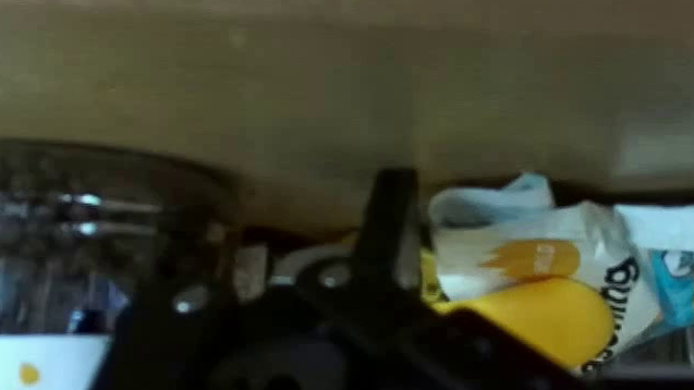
farther from lens, the white seasoning packet at (482, 240) or the surface at (429, 47) - the white seasoning packet at (482, 240)
depth reading for the surface at (282, 151) - 13.3 cm
camera range to the surface at (269, 58) - 9.3 cm
